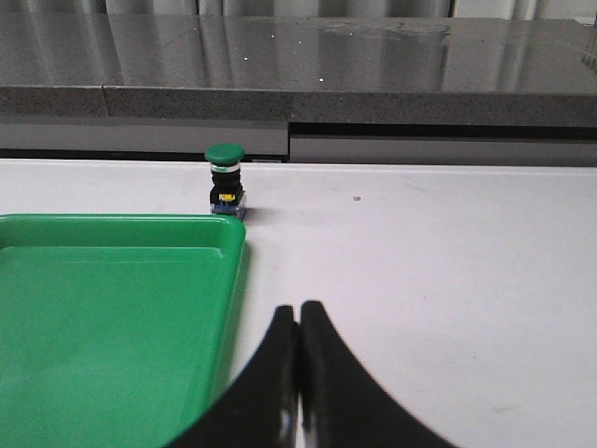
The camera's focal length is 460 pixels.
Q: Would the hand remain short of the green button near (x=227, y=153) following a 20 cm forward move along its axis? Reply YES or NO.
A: YES
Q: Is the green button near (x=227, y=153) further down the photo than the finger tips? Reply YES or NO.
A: NO
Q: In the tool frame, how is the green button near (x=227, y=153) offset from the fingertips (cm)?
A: left 7.1 cm, down 3.0 cm and forward 33.4 cm
